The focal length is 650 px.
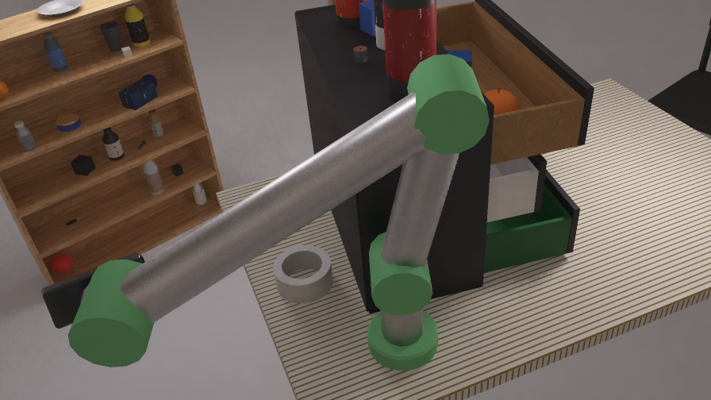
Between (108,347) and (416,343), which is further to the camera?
(416,343)

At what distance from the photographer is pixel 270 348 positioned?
2326 millimetres

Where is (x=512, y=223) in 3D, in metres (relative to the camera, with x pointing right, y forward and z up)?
(0.317, 1.308, -0.047)

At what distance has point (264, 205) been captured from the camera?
0.785 meters

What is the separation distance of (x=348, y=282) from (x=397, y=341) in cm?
21.0

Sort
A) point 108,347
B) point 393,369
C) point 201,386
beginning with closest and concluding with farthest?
point 108,347
point 393,369
point 201,386

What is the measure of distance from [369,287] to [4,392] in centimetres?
176.6

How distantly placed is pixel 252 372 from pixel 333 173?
162.6cm

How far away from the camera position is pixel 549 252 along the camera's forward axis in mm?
1218

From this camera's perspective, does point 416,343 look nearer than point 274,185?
No

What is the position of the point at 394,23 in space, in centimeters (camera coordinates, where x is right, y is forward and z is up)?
(5.5, 91.1, 24.8)

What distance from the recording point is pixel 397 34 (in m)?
0.918

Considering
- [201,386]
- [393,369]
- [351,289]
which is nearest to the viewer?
[393,369]

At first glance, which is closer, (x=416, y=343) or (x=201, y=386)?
(x=416, y=343)

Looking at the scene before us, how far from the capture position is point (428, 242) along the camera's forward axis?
934mm

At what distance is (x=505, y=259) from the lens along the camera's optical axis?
1199mm

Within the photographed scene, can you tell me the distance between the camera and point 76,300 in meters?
0.907

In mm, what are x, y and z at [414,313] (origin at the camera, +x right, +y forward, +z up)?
(93, 1019, -178)

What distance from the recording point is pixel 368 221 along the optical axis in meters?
1.038

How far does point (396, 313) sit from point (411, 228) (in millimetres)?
157

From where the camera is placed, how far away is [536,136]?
1.045m

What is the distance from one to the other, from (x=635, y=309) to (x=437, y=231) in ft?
1.238

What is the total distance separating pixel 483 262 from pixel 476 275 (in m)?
0.031
